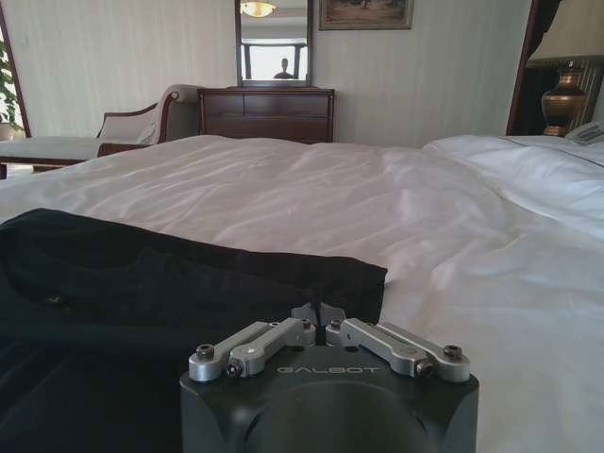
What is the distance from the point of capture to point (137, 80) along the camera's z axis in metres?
3.613

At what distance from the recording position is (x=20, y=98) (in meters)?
3.758

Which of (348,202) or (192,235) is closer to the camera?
(192,235)

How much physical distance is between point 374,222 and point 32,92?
4473 mm

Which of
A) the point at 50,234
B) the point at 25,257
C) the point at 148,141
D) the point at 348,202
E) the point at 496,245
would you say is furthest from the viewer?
the point at 148,141

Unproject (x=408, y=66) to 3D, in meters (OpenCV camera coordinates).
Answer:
(0.980, -1.449, 3.274)

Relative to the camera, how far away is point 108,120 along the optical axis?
12.046 ft

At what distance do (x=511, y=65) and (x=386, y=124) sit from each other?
114.0 centimetres

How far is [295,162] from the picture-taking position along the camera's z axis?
3.698 feet

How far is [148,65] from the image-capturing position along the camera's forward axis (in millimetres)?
3552

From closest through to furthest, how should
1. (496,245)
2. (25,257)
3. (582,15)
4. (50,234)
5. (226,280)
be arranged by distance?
(226,280)
(25,257)
(50,234)
(496,245)
(582,15)

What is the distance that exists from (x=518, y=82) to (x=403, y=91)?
946 mm

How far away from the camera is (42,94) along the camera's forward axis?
3771mm

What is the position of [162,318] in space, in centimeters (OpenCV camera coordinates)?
(-12.1, 8.0, 33.0)

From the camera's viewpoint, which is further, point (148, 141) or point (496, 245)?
point (148, 141)

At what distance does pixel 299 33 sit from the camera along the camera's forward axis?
3.270 metres

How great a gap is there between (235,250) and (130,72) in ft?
12.553

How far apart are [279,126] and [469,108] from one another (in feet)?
5.663

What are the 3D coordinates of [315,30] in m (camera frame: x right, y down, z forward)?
(0.157, -1.767, 3.270)

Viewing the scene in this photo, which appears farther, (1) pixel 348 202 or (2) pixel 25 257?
(1) pixel 348 202

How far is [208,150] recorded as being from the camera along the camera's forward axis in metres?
1.326

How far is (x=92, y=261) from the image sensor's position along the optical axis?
43.6cm

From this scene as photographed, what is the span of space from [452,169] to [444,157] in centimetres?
35.4
